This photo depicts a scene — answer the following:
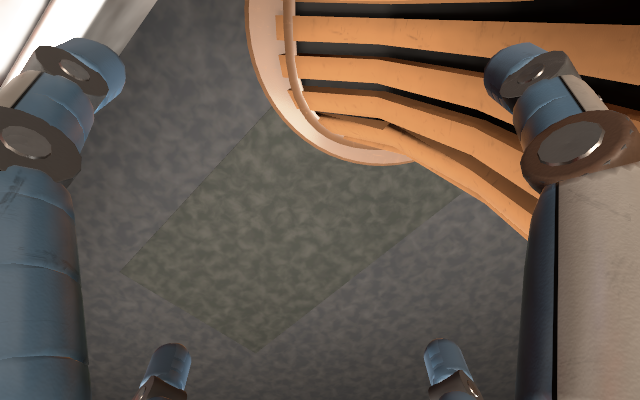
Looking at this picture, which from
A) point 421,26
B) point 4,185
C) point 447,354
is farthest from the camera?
point 421,26

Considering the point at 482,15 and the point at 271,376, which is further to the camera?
the point at 271,376

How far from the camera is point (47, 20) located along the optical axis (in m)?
0.179

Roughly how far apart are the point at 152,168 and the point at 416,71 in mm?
944

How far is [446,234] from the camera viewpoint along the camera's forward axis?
1.277m

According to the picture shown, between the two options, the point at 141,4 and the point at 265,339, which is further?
the point at 265,339

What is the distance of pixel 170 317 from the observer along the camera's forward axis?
141.9 cm

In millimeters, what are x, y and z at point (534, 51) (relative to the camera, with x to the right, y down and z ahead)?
(71, -49, 117)

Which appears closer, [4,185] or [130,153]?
[4,185]

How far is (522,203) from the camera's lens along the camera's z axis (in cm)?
30.4

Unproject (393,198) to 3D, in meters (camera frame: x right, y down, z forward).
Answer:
(0.249, -0.005, 1.196)

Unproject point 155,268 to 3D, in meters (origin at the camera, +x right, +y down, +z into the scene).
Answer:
(-0.604, 0.252, 1.298)

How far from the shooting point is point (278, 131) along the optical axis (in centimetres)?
107.4

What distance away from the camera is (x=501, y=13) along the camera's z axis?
331 millimetres

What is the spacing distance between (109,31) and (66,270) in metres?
0.197

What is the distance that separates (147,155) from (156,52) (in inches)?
12.21

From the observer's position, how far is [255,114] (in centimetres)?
105.2

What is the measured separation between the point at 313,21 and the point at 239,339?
4.243ft

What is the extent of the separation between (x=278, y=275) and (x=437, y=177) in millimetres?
673

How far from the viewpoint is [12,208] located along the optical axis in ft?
0.201

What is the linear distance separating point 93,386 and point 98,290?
591 millimetres

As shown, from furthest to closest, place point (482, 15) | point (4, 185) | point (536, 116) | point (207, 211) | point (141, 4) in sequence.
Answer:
point (207, 211) > point (482, 15) > point (141, 4) > point (536, 116) > point (4, 185)

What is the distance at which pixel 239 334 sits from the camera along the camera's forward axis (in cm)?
147.1
